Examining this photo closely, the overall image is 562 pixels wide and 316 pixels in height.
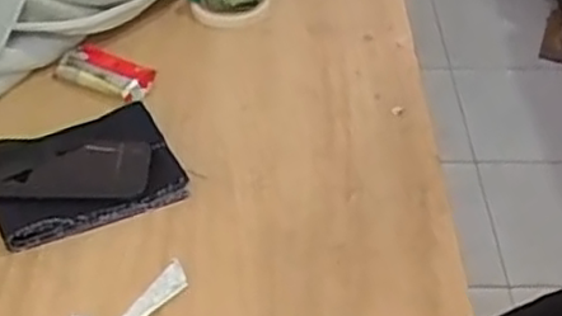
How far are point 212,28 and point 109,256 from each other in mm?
363

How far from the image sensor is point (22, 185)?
762 millimetres

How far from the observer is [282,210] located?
0.768 metres

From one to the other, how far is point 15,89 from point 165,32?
0.187 m

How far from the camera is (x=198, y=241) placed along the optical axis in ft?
2.416

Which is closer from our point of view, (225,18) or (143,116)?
(143,116)

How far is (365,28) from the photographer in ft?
3.241

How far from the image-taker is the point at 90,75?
0.902 metres

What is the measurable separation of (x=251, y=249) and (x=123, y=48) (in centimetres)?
31.8

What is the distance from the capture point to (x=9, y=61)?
88.3 centimetres

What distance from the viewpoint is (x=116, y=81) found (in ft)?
2.905

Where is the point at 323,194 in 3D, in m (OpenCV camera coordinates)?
(0.040, 0.035, 0.783)

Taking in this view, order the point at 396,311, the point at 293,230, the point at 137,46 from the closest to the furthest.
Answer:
the point at 396,311 < the point at 293,230 < the point at 137,46

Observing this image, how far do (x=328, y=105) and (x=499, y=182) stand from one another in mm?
1259

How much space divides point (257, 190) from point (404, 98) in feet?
0.676

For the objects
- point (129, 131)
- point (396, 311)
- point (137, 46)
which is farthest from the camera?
point (137, 46)

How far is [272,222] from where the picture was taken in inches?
29.83

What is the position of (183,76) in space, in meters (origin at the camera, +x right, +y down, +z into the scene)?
(-0.104, -0.087, 0.904)

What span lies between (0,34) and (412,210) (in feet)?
1.480

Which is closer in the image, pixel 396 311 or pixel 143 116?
pixel 396 311

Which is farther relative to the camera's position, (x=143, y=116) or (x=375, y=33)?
(x=375, y=33)

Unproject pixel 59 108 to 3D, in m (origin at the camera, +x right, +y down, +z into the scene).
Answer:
(-0.225, -0.050, 0.856)

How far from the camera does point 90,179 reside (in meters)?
0.769
